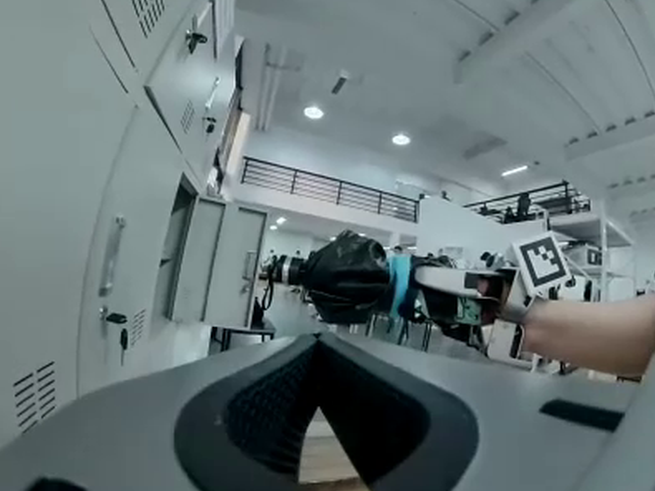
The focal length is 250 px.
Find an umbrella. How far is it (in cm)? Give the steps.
Position in the image: (350, 277)
Endpoints: (313, 304), (385, 257)
Span in pixels = √((385 − 313)² + (304 − 257)²) = 86 px
True span ≈ 12.1 cm
Depth = focal length × true span ÷ span in pixels = 250 × 12.1 ÷ 86 = 35.2 cm
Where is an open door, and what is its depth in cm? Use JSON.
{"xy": [221, 264], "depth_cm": 81.5}
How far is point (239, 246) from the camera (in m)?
0.843
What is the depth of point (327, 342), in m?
0.097
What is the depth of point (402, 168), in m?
6.957
